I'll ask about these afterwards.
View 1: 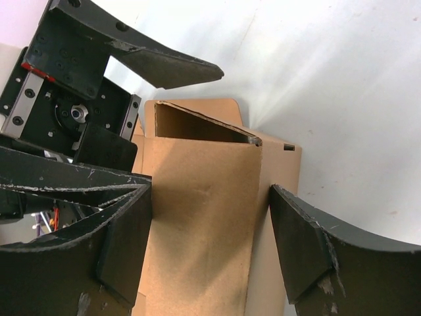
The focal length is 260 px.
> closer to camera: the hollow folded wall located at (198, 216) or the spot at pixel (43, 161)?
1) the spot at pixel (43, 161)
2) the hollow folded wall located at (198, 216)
2
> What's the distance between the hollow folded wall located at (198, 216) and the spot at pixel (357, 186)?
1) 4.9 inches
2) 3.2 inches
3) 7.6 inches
3
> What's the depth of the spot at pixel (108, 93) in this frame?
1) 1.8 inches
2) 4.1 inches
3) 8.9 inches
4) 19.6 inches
3
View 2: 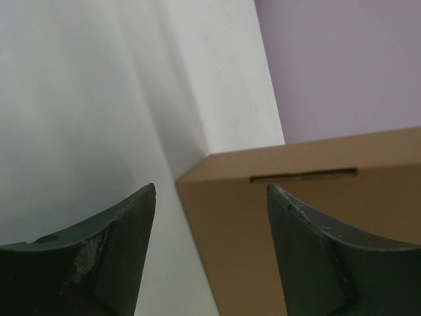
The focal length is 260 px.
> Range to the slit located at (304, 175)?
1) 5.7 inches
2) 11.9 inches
1
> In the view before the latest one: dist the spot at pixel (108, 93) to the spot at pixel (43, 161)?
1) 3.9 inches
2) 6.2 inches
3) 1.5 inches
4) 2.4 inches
1
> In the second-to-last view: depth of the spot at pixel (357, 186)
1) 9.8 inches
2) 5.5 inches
1
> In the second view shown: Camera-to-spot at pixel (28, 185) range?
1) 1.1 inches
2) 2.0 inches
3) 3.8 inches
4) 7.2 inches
3
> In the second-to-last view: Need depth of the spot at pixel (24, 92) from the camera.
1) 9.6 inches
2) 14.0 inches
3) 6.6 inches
3
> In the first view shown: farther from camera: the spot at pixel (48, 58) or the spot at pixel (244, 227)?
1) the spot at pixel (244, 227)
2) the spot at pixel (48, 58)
2
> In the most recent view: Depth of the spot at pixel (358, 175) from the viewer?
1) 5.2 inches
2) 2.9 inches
1
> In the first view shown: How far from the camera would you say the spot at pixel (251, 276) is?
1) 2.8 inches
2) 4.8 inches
2
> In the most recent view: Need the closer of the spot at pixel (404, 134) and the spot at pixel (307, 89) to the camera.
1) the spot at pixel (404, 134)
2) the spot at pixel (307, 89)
1
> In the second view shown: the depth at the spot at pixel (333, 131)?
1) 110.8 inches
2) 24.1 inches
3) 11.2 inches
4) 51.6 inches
2
